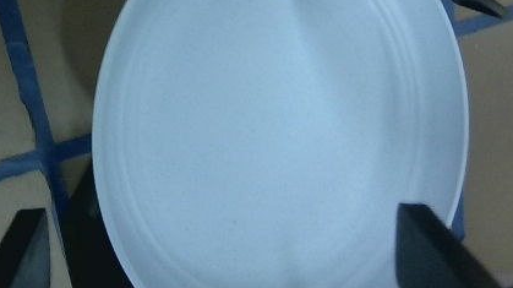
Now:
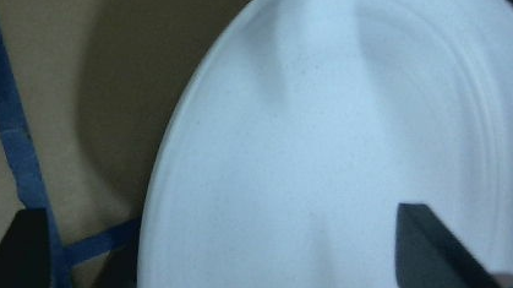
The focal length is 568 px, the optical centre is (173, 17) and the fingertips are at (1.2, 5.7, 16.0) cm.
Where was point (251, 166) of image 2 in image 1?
[188, 70]
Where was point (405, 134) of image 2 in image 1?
[329, 63]
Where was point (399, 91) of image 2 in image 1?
[323, 27]
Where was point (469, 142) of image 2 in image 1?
[391, 78]
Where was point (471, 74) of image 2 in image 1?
[389, 19]
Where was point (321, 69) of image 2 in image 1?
[253, 3]
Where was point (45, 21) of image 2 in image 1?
out of view
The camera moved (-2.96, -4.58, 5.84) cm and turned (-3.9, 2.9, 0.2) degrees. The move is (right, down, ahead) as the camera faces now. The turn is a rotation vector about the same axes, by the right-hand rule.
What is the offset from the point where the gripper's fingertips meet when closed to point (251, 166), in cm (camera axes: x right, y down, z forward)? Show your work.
Same point in image 1: (188, 70)
Lens distortion: small
Corrected for the turn = (188, 70) rotated by (3.9, -2.9, -0.2) degrees = (159, 31)
Shift in y = 31 - 166 = -135 px
Pixels from centre = 31 - 17 = 14 px
Depth = (focal length × move down - pixels from centre × move ahead) / shift = (568 × (-4.58) - 14 × 5.84) / (-135) = (-2601.44 - 81.76) / (-135) = -2683.2 / (-135) = 19.9 cm
Right of the camera = (x - centre x) × depth / focal length = (251 - 173) × 19.9 / 568 = 2.7 cm
Down from the camera = (y - centre y) × depth / focal length = (166 - 17) × 19.9 / 568 = 5.2 cm
Offset = (right, down, depth) - fingertips = (2.7, 5.2, 19.9) - (1.2, 5.7, 16.0) = (1.5, -0.5, 3.9) cm
Would the fingertips close on that exact spot? no
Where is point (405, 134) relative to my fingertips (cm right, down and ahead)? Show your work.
Same point in image 1: (329, 63)
Lens distortion: small
Corrected for the turn = (329, 63) rotated by (3.9, -2.9, -0.2) degrees = (298, 23)
Shift in y = 23 - 134 = -111 px
Pixels from centre = 23 - 17 = 6 px
Depth = (focal length × move down - pixels from centre × move ahead) / shift = (568 × (-4.58) - 6 × 5.84) / (-111) = (-2601.44 - 35.04) / (-111) = -2636.48 / (-111) = 23.8 cm
Right of the camera = (x - centre x) × depth / focal length = (405 - 173) × 23.8 / 568 = 9.7 cm
Down from the camera = (y - centre y) × depth / focal length = (134 - 17) × 23.8 / 568 = 4.9 cm
Offset = (right, down, depth) - fingertips = (9.7, 4.9, 23.8) - (1.2, 5.7, 16.0) = (8.5, -0.8, 7.8) cm
Would the fingertips close on that exact spot? no
